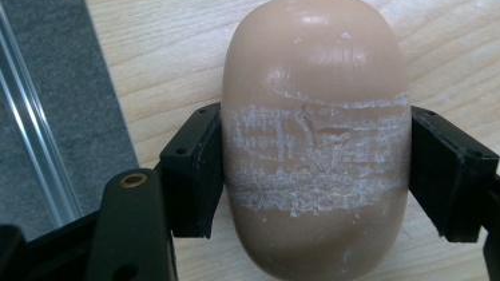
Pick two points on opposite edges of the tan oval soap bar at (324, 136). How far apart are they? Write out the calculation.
Actual span ≈ 4.8 cm
Endpoints: (223, 136), (409, 136)
Span in pixels = 409 − 223 = 186 px
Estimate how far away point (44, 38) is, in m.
0.725
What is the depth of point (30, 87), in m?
0.746
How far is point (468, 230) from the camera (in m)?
0.067
